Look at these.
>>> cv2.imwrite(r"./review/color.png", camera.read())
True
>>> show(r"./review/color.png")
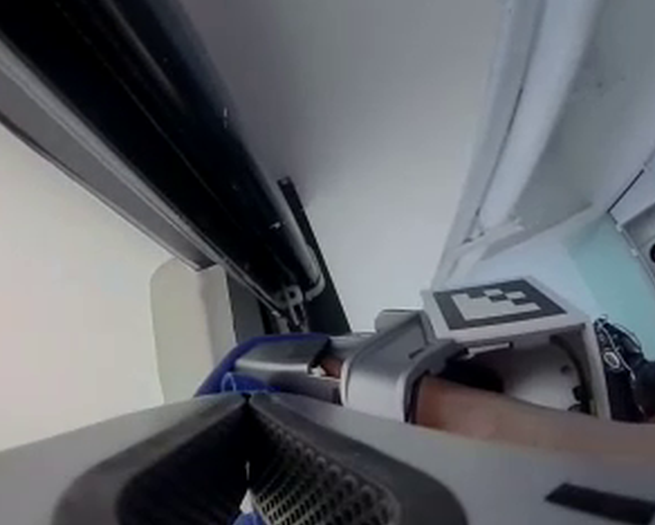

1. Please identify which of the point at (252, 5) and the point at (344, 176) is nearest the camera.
the point at (252, 5)
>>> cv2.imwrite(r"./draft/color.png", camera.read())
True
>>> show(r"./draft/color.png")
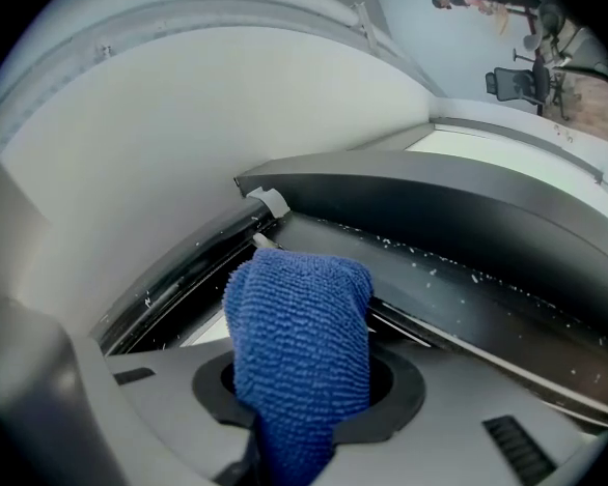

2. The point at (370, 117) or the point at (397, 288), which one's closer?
the point at (397, 288)
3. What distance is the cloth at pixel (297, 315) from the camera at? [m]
0.052 m
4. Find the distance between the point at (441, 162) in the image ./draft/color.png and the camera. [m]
0.073 m
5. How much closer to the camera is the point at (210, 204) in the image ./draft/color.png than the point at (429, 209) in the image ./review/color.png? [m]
0.373 m
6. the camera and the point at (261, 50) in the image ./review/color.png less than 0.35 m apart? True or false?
true
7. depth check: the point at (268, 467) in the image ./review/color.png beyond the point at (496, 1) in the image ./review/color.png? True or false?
false
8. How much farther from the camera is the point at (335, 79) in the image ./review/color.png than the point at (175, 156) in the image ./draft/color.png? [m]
0.124 m
